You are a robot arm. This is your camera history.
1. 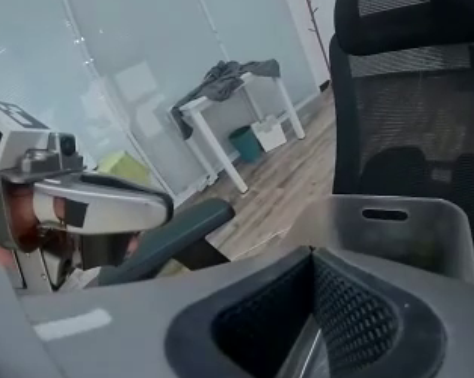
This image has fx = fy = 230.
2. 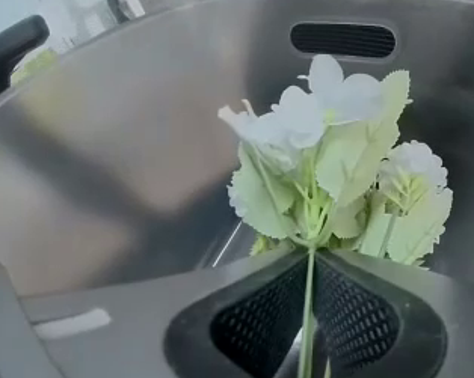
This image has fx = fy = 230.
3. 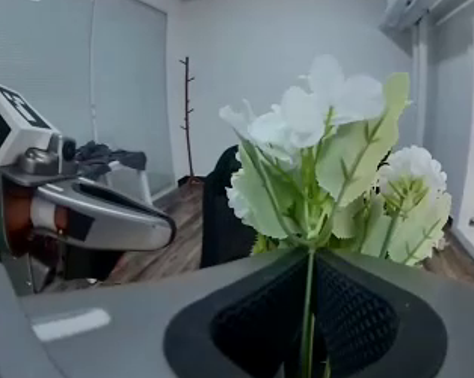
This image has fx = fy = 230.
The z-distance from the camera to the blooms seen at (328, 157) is 9.8 centimeters.
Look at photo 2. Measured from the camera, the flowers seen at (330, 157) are 9.8 centimeters away.
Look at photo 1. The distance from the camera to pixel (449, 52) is 19.5 centimeters.
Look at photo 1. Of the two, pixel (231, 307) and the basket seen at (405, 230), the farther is the basket seen at (405, 230).
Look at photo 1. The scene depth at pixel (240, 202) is 171.0 centimeters.
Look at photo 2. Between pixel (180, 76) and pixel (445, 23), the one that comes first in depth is pixel (445, 23).
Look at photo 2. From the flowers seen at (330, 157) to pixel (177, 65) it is 15.3 centimeters.
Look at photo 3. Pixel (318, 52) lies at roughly 211.4 centimeters from the camera.
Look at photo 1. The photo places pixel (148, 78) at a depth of 174.7 centimeters.
